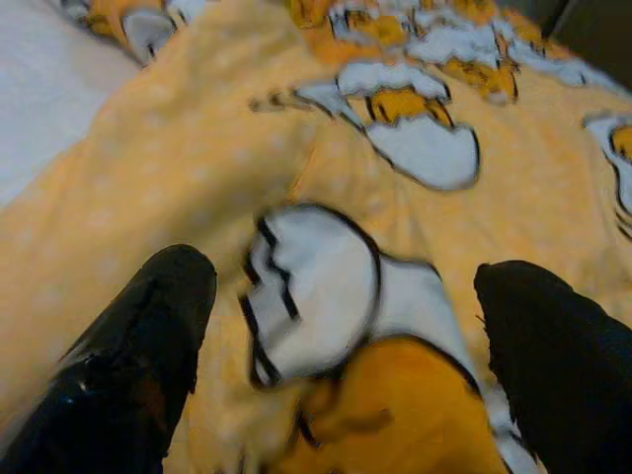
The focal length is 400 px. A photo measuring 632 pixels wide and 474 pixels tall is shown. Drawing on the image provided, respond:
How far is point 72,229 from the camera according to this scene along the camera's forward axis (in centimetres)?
20.1

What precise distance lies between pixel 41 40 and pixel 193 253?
50.7cm

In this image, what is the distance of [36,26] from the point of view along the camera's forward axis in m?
0.48

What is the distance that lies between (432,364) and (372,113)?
26.9 centimetres

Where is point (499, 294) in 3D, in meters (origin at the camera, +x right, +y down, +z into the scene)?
(0.044, 0.015, 0.094)

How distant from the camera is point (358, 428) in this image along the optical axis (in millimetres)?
221

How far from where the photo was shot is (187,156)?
22.9 cm

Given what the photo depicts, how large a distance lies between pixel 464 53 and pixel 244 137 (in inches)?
18.99

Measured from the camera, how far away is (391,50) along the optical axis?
549 mm

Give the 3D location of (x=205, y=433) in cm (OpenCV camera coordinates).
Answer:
(-6.0, 11.2, 22.1)

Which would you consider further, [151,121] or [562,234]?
[562,234]

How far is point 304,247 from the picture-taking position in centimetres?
24.6

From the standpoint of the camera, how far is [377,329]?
0.733ft

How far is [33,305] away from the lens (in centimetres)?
18.5

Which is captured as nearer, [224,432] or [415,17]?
[224,432]

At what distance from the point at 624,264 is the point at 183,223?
355mm

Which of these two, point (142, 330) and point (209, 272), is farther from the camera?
point (209, 272)

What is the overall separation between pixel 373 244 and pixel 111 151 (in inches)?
6.51

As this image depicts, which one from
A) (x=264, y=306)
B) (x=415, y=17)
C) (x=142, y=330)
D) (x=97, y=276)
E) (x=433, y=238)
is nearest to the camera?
(x=142, y=330)

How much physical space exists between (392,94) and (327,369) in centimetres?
32.7

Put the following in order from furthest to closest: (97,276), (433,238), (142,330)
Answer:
1. (433,238)
2. (97,276)
3. (142,330)

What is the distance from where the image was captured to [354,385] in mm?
220

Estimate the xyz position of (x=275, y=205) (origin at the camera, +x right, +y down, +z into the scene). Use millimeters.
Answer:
(-25, -17, 249)
